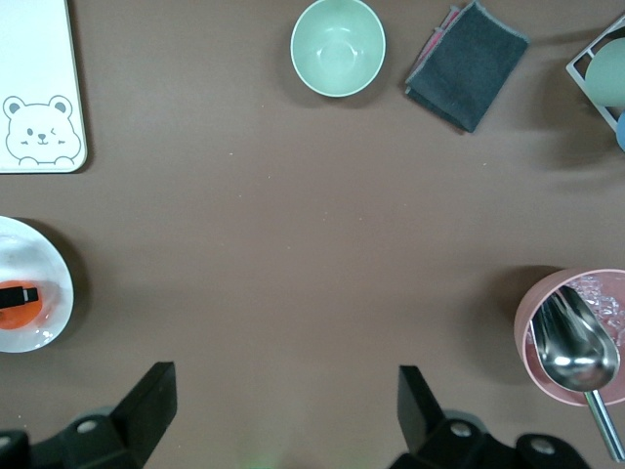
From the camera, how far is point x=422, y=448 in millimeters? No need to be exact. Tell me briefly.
Point x=422, y=448 sits about 96 millimetres away.
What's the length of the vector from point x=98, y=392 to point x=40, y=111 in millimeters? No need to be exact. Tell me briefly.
About 468 millimetres apart.
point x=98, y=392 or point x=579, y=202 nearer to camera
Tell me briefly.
I'd say point x=579, y=202.
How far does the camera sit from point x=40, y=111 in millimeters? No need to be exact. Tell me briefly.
The depth is 557 millimetres.
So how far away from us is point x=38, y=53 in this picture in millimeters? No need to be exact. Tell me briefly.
541 millimetres.
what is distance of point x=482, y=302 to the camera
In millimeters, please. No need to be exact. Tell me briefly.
591 millimetres.
